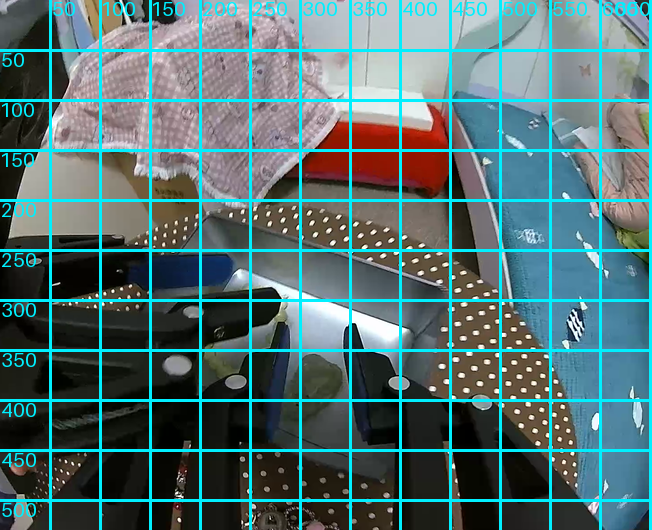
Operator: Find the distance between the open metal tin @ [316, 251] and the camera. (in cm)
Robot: Depth: 13.9cm.
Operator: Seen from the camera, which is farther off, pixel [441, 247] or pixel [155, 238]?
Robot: Pixel [441, 247], it's more distant.
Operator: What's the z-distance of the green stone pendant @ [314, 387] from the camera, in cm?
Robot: Looks like 15.5cm.
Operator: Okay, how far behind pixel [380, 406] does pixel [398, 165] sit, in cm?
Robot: About 98.7cm.
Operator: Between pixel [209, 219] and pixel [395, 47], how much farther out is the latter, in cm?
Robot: Pixel [395, 47] is 73.3cm farther back.
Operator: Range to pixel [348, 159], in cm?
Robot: Its depth is about 106.2cm.
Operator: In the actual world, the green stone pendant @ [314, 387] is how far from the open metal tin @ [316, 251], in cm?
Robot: I'd say 8.2cm.
